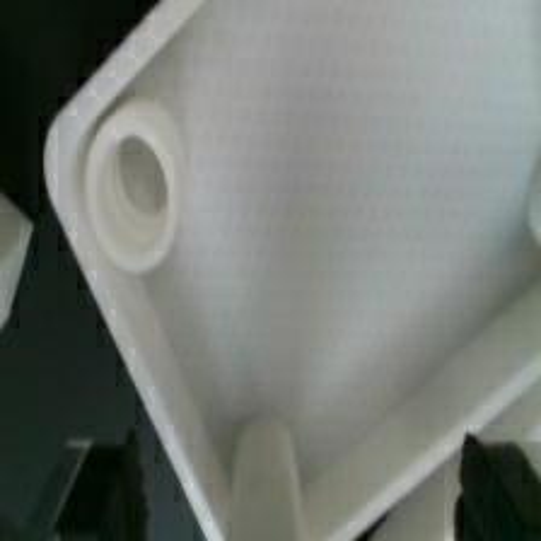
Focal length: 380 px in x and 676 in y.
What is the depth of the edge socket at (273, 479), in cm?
17.5
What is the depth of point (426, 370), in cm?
19.9
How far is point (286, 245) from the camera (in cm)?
17.9
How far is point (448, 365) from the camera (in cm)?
19.7
